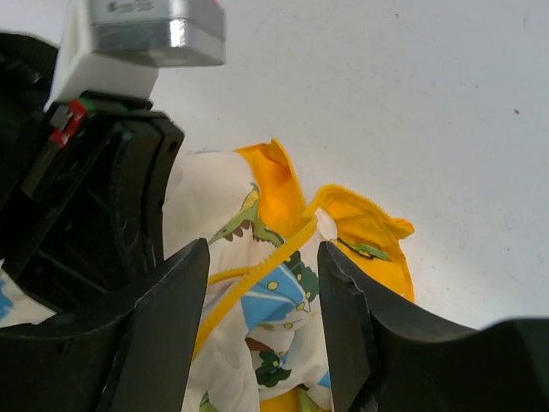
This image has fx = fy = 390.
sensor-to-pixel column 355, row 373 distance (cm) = 8.0
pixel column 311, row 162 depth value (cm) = 44.4
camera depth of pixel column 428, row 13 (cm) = 53.7
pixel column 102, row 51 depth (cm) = 14.8
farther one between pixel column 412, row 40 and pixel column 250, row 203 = pixel column 412, row 40
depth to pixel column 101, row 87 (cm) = 16.6
